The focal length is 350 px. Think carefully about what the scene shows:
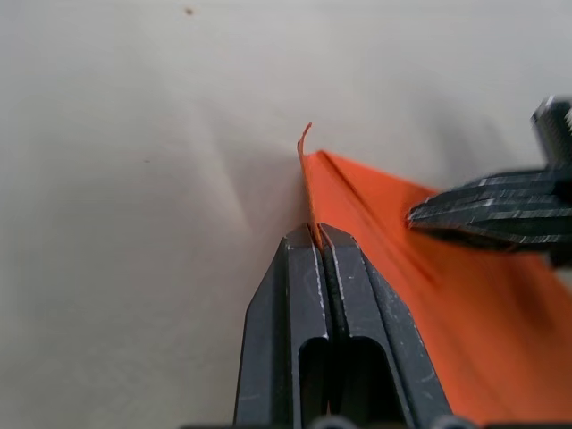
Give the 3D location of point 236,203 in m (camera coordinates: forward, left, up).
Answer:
(0.129, 0.018, 0.004)

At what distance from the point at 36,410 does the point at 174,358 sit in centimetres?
3.3

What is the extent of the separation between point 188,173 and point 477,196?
0.380 ft

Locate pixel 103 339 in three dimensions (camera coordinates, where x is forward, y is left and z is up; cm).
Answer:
(9.4, 4.9, -3.3)

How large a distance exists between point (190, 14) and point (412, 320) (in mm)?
158

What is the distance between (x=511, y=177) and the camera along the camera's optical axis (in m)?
0.15

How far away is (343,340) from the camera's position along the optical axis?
6.0cm

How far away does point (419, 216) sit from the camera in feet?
0.46

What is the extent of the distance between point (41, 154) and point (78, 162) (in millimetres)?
10

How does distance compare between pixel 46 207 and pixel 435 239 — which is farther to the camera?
pixel 435 239

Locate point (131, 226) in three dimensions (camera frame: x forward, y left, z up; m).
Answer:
(0.109, 0.048, -0.004)

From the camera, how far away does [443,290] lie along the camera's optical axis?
138 mm

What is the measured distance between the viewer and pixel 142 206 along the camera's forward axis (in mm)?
112

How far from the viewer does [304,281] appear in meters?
0.07

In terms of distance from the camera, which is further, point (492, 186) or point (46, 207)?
point (492, 186)

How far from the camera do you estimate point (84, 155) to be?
4.39 inches

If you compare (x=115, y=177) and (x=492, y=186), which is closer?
(x=115, y=177)

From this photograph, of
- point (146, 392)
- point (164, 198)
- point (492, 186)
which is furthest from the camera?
point (492, 186)

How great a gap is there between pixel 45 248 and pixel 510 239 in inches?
6.40

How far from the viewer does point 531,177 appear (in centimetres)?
14.7

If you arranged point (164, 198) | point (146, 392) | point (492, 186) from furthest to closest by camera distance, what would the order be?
point (492, 186)
point (164, 198)
point (146, 392)

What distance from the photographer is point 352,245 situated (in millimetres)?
79
